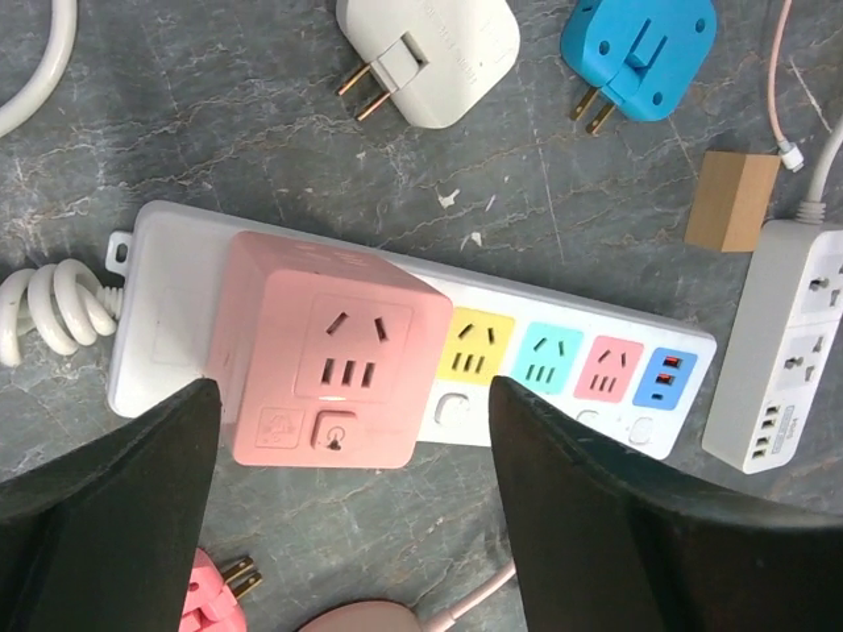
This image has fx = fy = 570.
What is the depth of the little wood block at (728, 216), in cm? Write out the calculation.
True size ≈ 4.9 cm
Edge pixels: (720, 251), (743, 153)
Size in pixels = √((743 - 720)² + (251 - 153)²) = 101 px
Distance = focal length × true size / size in pixels = 570 × 4.9 / 101 = 27.7 cm
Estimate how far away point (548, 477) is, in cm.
10.2
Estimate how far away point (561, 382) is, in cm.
27.8
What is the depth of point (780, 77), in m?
0.301
